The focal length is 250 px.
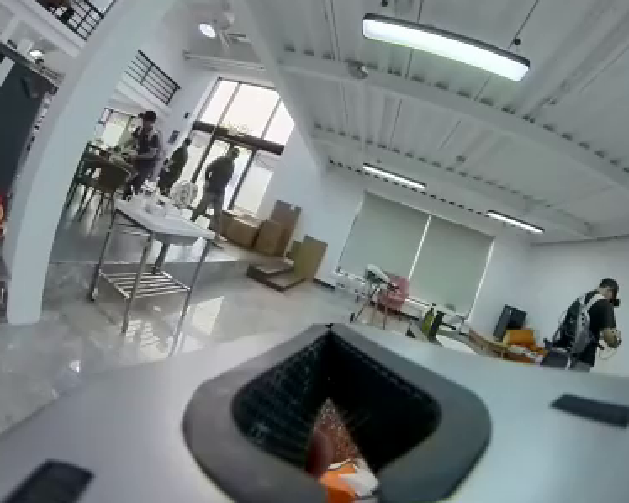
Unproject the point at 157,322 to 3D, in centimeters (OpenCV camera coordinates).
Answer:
(-121.2, 58.4, 182.6)

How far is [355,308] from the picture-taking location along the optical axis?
4739 millimetres

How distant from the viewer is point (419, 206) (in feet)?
15.677

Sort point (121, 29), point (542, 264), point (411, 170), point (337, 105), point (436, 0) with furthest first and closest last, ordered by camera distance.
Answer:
point (542, 264), point (411, 170), point (337, 105), point (436, 0), point (121, 29)

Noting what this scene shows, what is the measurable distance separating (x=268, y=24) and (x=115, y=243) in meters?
2.460

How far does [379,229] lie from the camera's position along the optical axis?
4.987 metres

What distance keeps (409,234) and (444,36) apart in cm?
408.7

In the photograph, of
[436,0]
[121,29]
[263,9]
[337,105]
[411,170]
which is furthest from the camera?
[411,170]

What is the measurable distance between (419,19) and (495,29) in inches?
21.87

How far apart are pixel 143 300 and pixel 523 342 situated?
5.904 m

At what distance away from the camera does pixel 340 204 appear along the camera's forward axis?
197.69 inches

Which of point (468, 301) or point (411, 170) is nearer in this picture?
point (411, 170)

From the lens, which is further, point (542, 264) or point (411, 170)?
point (542, 264)

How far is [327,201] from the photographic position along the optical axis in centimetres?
507.0

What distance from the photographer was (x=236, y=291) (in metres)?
3.276

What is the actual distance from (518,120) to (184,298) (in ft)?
12.076

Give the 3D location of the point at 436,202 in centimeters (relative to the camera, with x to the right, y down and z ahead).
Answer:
(244.5, -92.1, 467.9)

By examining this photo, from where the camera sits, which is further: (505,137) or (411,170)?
(411,170)

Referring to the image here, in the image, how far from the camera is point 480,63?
1.144 metres

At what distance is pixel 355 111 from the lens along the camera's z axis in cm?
298.8

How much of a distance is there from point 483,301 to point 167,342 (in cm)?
558.6

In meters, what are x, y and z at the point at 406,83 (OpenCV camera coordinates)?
(0.878, -1.578, 1.975)

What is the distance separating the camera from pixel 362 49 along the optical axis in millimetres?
1807
